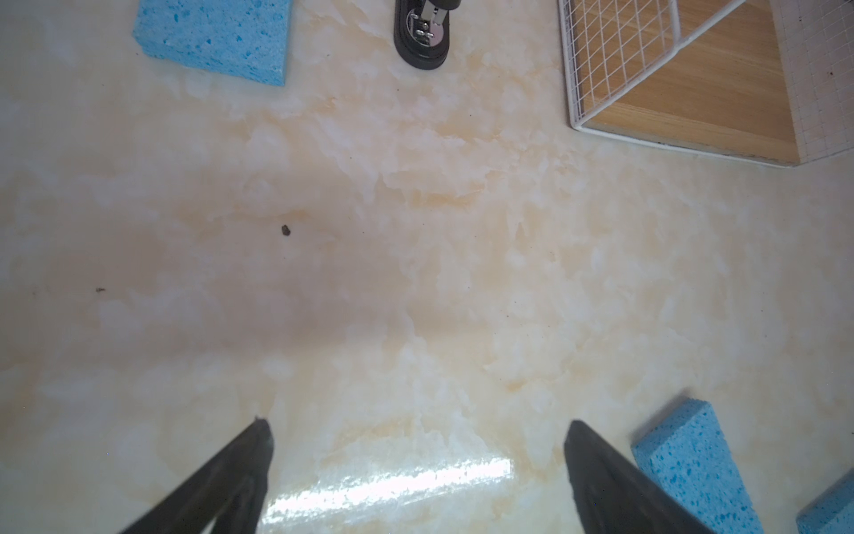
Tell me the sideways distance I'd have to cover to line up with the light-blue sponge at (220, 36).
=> 112 mm to the left
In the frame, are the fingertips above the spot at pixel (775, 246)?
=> no
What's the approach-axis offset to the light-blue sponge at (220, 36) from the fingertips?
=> 154 mm
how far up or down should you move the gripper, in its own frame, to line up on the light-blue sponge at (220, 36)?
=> 122 mm up
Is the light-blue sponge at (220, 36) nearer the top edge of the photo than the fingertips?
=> yes
